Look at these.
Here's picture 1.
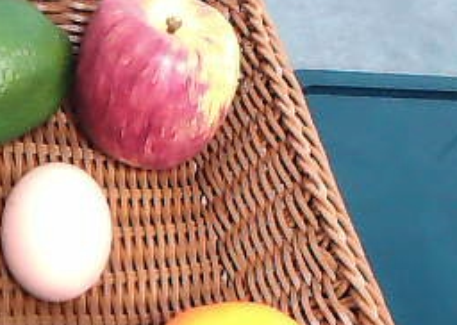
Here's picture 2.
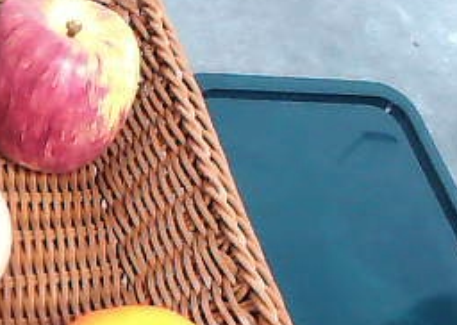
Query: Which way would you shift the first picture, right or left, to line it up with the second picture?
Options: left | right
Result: left
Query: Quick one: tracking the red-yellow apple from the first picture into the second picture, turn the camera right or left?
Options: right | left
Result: left
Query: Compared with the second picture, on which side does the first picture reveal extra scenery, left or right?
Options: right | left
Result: left
